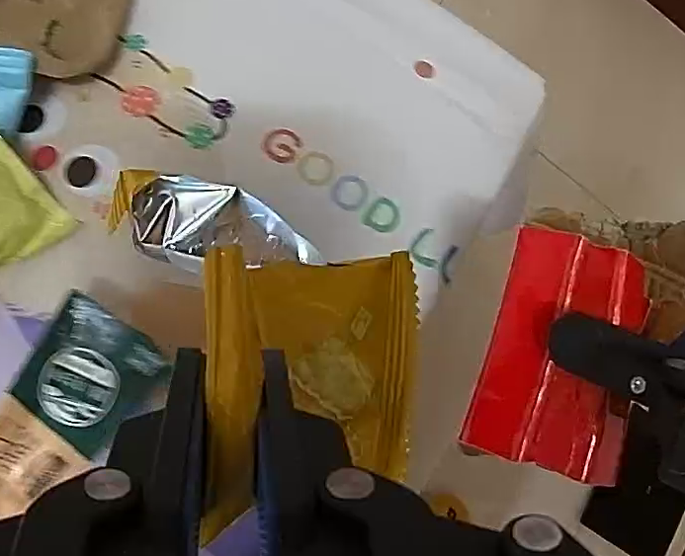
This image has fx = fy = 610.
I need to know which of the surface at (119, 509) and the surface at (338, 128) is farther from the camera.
the surface at (338, 128)
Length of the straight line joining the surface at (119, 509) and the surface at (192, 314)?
~0.228 m
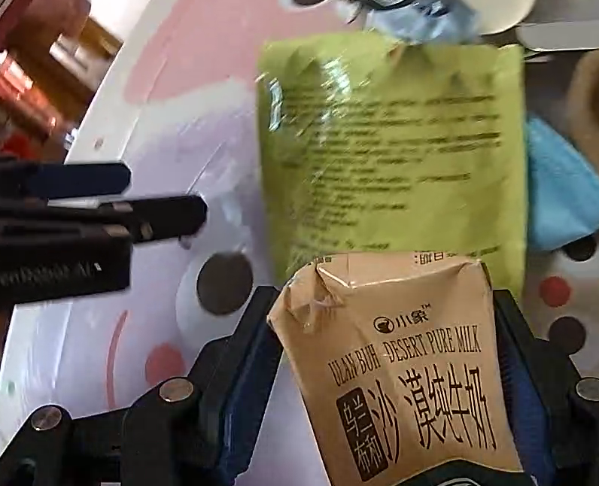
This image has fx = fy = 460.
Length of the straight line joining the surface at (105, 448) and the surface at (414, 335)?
~0.068 m
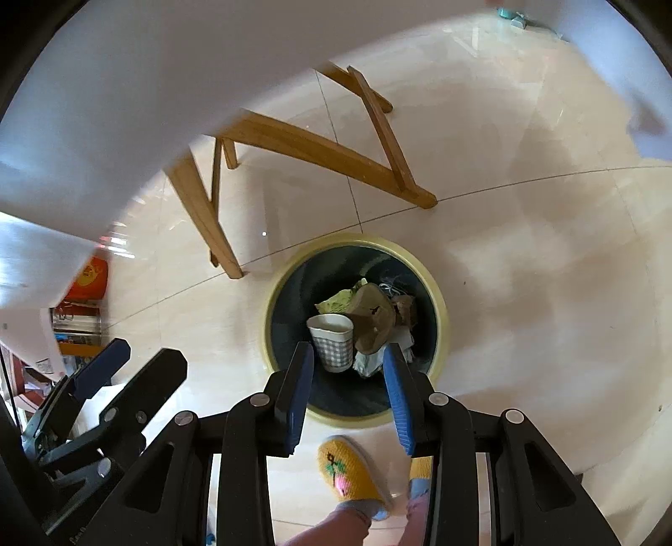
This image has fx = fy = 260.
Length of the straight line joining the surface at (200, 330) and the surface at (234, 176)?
~0.545 m
